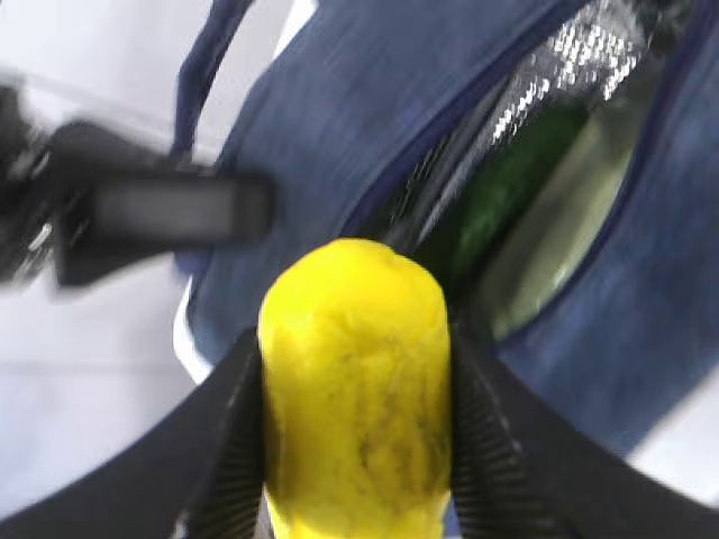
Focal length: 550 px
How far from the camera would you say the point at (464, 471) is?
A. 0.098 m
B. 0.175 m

A.

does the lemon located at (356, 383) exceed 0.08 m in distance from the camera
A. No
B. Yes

B.

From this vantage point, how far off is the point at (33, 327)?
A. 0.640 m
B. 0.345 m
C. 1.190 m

A.

